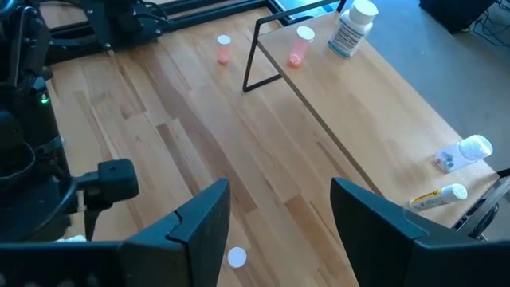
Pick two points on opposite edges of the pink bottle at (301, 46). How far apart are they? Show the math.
True size: about 6.4 cm
Edges: (295, 67), (307, 27)
Size in pixels = sqrt((307 - 295)^2 + (67 - 27)^2) = 42 px
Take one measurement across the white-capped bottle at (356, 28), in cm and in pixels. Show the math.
True size: about 5.0 cm
Edges: (340, 18), (366, 35)
Size in pixels = sqrt((366 - 340)^2 + (35 - 18)^2) = 31 px
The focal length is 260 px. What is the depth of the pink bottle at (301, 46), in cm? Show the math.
Depth = focal length * true size / size in pixels = 260 * 6.4 / 42 = 39.6 cm
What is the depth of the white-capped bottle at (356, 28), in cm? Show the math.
Depth = focal length * true size / size in pixels = 260 * 5.0 / 31 = 41.9 cm
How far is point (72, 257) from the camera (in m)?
0.035
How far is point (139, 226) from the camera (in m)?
0.409
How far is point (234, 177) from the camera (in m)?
0.475
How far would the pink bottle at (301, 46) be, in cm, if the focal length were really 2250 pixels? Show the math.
Depth = focal length * true size / size in pixels = 2250 * 6.4 / 42 = 342.9 cm
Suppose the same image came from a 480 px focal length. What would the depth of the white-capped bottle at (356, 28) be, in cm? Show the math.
Depth = focal length * true size / size in pixels = 480 * 5.0 / 31 = 77.4 cm
